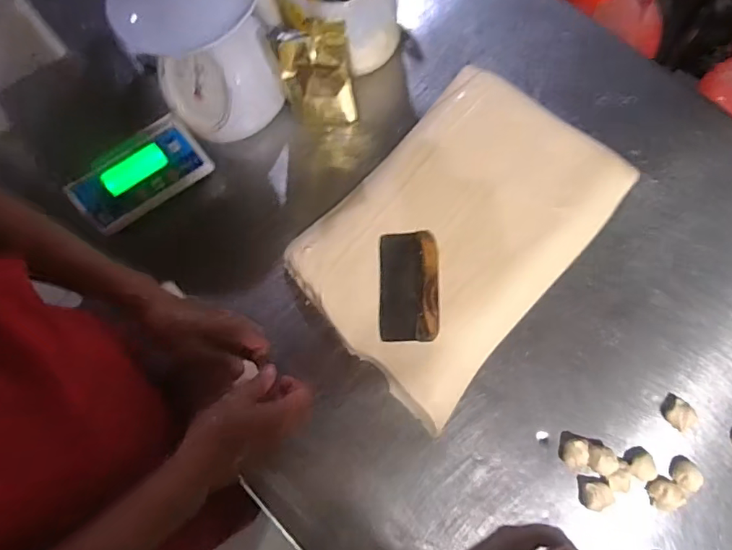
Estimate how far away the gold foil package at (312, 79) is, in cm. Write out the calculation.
Endpoints: (313, 19), (329, 126)
Real span ≈ 15.1 cm
Span in the image = √((329 - 313)² + (126 - 19)²) = 108 px
Focal length ≈ 500 px
Distance = focal length · real span / span in the image = 500 · 15.1 / 108 = 69.9 cm
